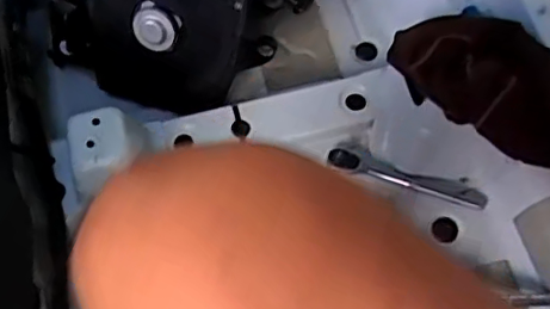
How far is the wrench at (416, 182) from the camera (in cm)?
83.9
